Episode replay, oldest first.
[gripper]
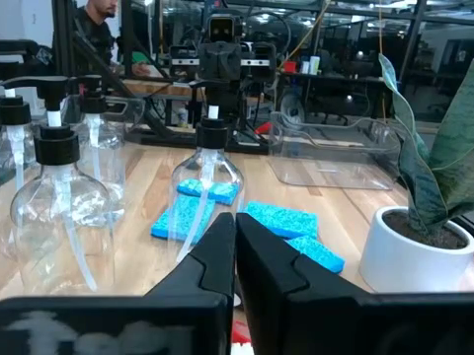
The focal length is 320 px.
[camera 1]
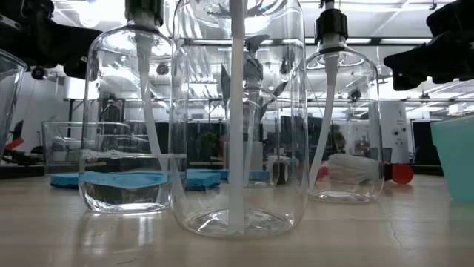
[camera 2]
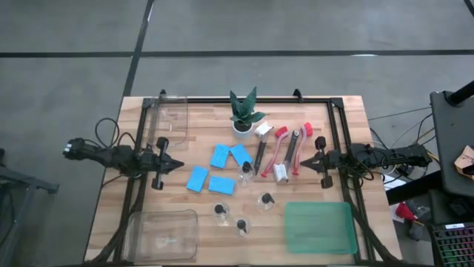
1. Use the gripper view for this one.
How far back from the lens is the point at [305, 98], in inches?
159.8 in
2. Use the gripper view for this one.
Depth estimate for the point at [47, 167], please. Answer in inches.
8.4 in
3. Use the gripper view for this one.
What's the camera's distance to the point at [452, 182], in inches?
12.4 in
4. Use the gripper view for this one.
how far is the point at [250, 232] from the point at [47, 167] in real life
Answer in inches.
7.3 in
